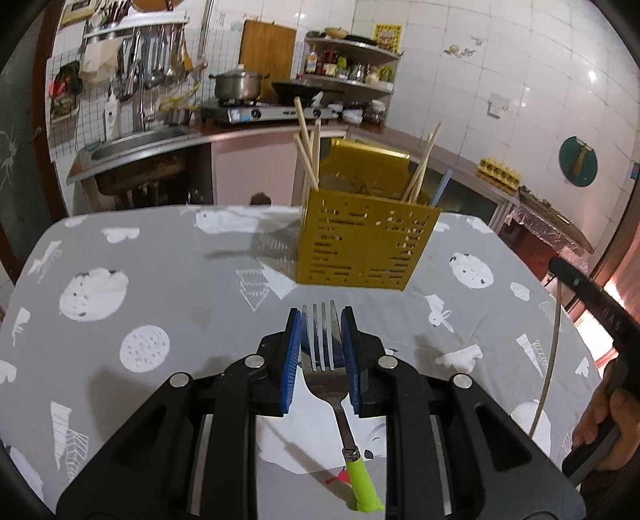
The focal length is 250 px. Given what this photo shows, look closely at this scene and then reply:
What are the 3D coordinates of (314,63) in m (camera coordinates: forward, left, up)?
(1.461, 0.040, 1.450)

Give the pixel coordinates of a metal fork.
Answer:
(325, 343)

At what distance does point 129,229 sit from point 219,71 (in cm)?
135.7

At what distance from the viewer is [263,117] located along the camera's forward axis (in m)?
1.030

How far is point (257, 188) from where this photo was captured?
49.51 inches

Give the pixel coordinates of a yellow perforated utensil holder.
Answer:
[366, 248]

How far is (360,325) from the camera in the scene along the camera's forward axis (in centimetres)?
27.1

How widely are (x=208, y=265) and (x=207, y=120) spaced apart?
1.170 metres

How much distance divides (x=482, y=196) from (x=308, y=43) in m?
1.631

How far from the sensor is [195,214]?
0.373 meters

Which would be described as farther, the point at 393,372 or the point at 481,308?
the point at 481,308

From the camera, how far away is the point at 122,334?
0.637 feet

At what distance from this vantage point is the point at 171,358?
0.642ft

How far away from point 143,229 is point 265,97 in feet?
4.668

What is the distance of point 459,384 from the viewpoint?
6.1cm

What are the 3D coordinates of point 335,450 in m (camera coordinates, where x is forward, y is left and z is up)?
(0.159, -0.013, -0.163)

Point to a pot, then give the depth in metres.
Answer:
(237, 86), 0.950 metres

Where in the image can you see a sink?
(132, 145)

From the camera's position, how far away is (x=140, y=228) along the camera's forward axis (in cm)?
32.9

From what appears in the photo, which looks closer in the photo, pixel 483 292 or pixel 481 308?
pixel 481 308

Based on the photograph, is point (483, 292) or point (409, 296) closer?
point (409, 296)
